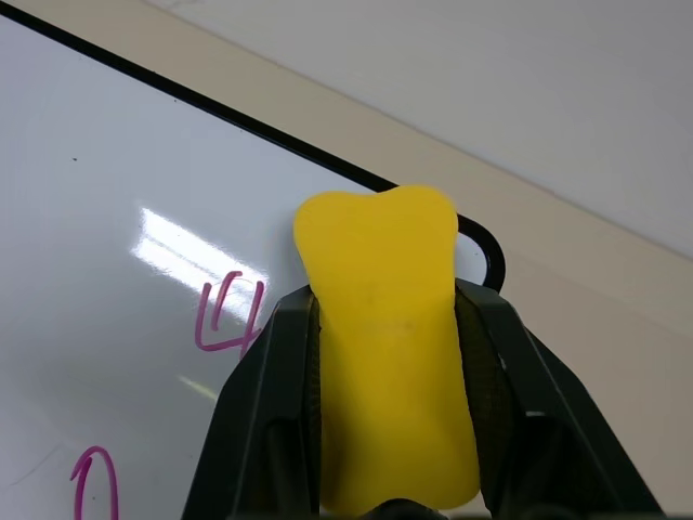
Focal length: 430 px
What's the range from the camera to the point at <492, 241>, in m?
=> 0.128m.
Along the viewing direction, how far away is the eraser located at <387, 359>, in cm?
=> Its depth is about 8.8cm.
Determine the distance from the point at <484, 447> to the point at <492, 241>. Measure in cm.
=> Somewhere around 6.9cm.
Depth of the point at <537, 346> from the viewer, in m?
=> 0.072m.
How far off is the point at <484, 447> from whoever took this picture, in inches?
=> I'd say 2.9in.
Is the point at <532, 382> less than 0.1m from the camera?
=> yes
